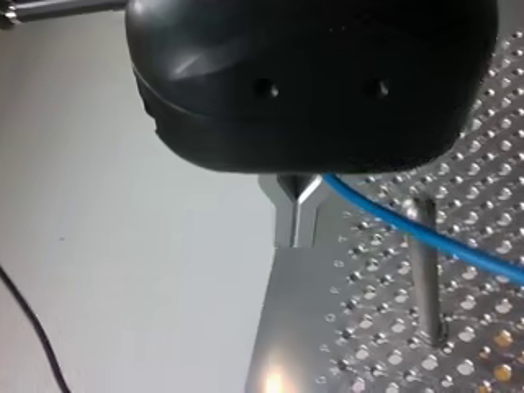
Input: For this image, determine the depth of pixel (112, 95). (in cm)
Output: Depth: 55.4 centimeters.
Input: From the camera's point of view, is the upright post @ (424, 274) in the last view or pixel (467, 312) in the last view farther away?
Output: Farther: pixel (467, 312) in the last view
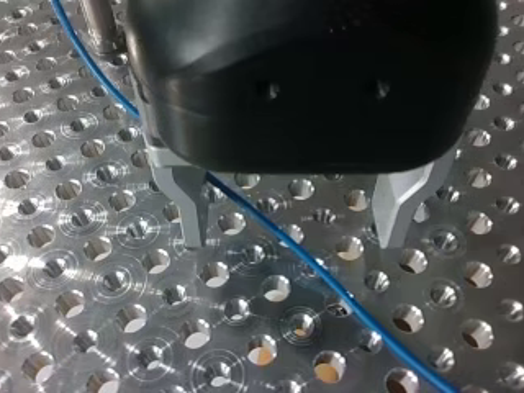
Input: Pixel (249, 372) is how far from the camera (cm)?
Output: The depth is 14.1 centimeters.
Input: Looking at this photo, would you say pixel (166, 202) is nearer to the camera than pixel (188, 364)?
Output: no
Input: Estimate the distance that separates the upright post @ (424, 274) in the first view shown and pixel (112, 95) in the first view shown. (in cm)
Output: Roughly 43.2 centimeters in a straight line.
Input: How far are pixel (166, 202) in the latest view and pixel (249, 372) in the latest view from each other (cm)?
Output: Around 6.7 centimeters.
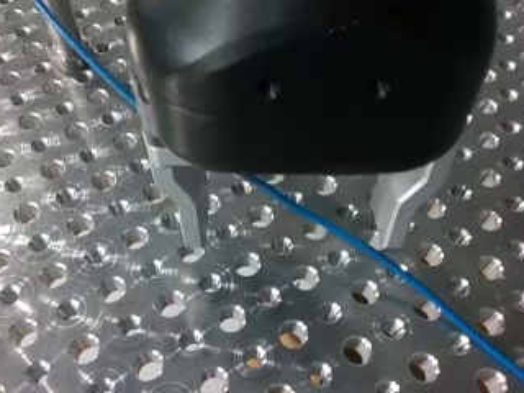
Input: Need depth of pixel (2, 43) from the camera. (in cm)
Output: 22.8 centimeters or so.
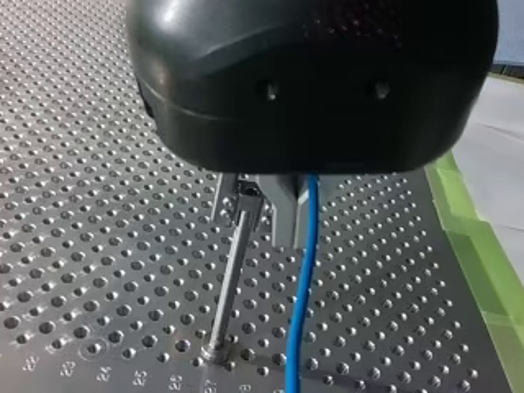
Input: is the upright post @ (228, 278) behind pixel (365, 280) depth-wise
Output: no
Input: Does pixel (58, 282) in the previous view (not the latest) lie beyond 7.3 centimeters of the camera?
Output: yes
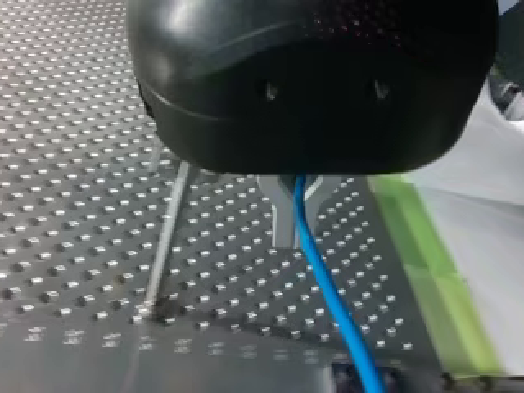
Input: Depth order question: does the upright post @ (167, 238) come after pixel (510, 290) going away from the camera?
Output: no
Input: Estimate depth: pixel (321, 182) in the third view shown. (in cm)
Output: Its depth is about 19.0 centimeters.
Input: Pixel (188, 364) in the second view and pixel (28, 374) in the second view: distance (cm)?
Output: Just about 4.6 centimeters.
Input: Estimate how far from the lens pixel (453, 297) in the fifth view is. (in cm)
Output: Pixel (453, 297) in the fifth view sits about 38.5 centimeters away.
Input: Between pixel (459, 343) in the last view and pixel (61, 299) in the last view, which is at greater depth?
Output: Pixel (459, 343) in the last view is the more distant one.
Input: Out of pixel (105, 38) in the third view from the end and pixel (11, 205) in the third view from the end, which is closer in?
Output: The closer one is pixel (11, 205) in the third view from the end.
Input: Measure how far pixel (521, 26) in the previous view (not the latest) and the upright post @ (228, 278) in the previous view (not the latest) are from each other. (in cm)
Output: The distance is about 91.6 centimeters.
